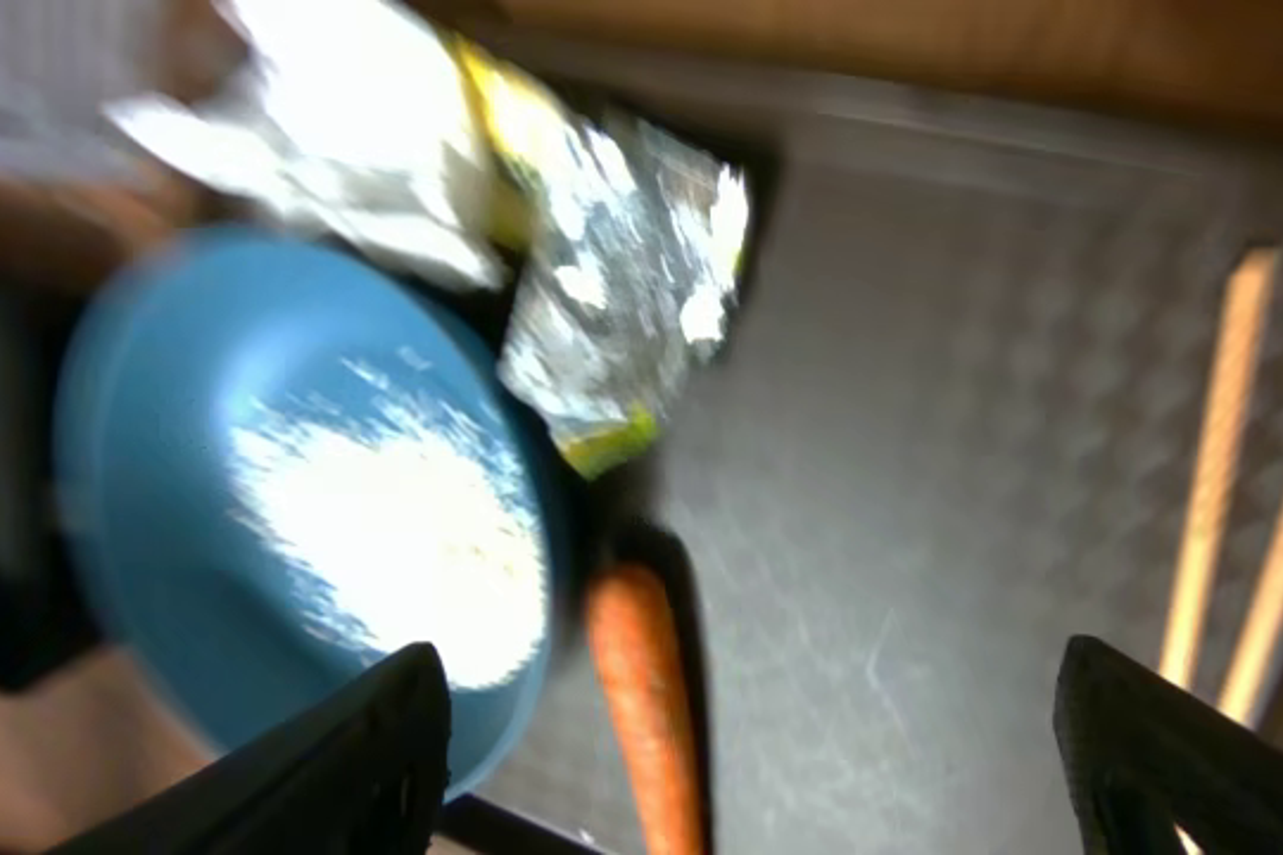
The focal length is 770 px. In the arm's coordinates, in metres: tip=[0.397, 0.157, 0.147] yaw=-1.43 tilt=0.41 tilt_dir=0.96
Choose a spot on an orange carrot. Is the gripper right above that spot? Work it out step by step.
Orange carrot: pixel (633, 640)
Spot straight below the gripper: (886, 469)
Offset right in the image ≈ -0.077 m
Offset up in the image ≈ -0.058 m
Image right, in the arm's axes = (cos(yaw), sin(yaw)) = (cos(-1.43), sin(-1.43)) = (0.140, -0.990)
Image up, in the arm's axes = (-sin(yaw), cos(yaw)) = (0.990, 0.140)
Move = offset right × image right + offset up × image up = -0.077 × (0.140, -0.990) + (-0.058) × (0.990, 0.140) = (-0.068, 0.068) m
Target = tip + move = (0.397, 0.157) + (-0.068, 0.068) = (0.329, 0.225) m
Length of the move = √((-0.068)² + 0.068²) = 0.096 m
Lined up (within 0.02 m)? 0.096 ≥ 0.02, so no
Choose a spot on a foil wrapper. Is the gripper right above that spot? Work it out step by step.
Foil wrapper: pixel (628, 286)
Spot straight below the gripper: (886, 469)
Offset right in the image ≈ -0.076 m
Offset up in the image ≈ 0.055 m
Image right, in the arm's axes = (cos(yaw), sin(yaw)) = (cos(-1.43), sin(-1.43)) = (0.140, -0.990)
Image up, in the arm's axes = (-sin(yaw), cos(yaw)) = (0.990, 0.140)
Move = offset right × image right + offset up × image up = -0.076 × (0.140, -0.990) + 0.055 × (0.990, 0.140) = (0.044, 0.083) m
Target = tip + move = (0.397, 0.157) + (0.044, 0.083) = (0.441, 0.240) m
Length of the move = √(0.044² + 0.083²) = 0.094 m
Lined up (within 0.02 m)? 0.094 ≥ 0.02, so no
